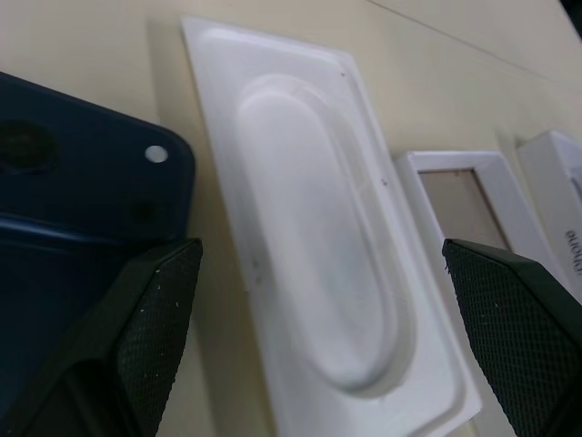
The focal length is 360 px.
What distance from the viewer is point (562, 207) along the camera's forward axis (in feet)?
0.838

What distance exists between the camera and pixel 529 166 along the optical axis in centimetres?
26.4

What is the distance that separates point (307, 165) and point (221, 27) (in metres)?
0.072

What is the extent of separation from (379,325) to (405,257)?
36 mm

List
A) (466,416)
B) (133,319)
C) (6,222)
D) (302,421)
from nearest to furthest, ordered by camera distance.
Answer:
(133,319)
(6,222)
(302,421)
(466,416)

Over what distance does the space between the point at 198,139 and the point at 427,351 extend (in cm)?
12.5

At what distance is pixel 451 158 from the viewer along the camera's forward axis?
0.201 meters

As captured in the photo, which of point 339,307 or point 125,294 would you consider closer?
point 125,294

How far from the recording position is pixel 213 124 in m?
0.136

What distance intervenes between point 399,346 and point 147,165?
115mm

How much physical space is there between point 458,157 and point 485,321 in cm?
14.5

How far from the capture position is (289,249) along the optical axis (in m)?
0.134

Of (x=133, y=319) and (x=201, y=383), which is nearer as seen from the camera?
(x=133, y=319)

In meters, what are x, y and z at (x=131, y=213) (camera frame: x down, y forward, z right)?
(-0.002, 0.099, -0.045)

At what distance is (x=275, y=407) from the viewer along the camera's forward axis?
109 mm

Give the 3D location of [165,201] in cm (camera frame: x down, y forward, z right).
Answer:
(-0.5, 10.5, -3.7)

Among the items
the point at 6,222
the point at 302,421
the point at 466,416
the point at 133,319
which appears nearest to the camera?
the point at 133,319

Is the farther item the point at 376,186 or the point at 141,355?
the point at 376,186

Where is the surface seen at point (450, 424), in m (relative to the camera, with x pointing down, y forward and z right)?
(0.081, 0.140, 0.062)

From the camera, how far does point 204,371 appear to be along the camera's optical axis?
103 mm

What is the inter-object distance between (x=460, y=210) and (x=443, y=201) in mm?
16

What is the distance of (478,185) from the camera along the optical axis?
0.732 feet

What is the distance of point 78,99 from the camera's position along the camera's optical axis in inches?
4.05
